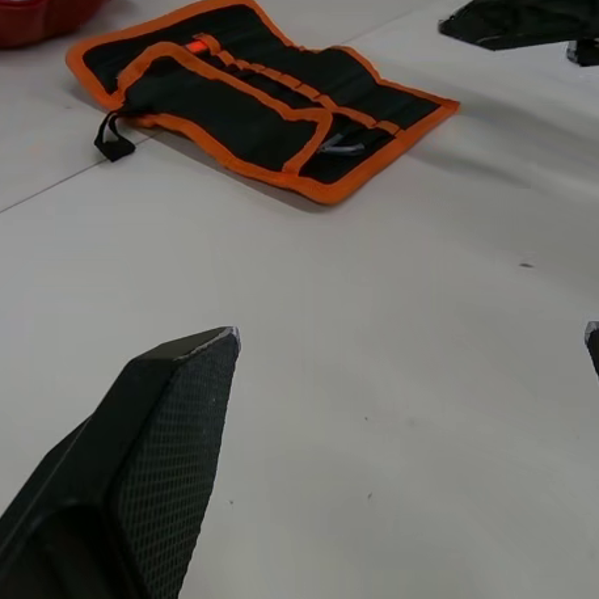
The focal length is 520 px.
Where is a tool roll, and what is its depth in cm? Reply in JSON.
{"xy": [309, 122], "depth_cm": 30.9}
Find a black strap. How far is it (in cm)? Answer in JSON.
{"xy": [121, 147], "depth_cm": 28.4}
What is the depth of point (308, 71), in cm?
36.1
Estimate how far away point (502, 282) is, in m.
0.251
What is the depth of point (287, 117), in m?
0.312
